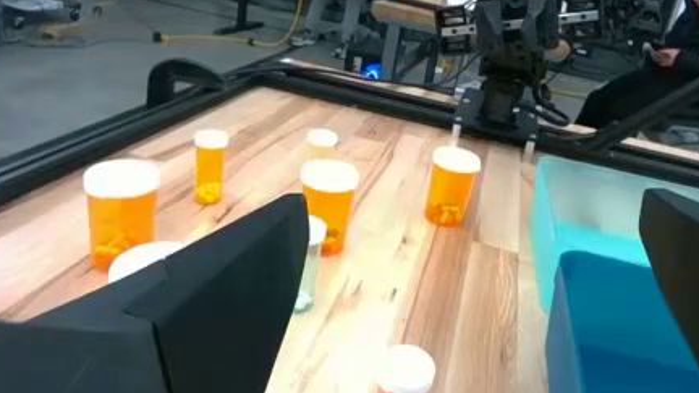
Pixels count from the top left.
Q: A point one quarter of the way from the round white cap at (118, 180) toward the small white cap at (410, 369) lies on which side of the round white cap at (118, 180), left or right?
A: right
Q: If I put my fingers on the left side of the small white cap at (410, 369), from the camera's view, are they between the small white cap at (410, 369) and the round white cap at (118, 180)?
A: yes
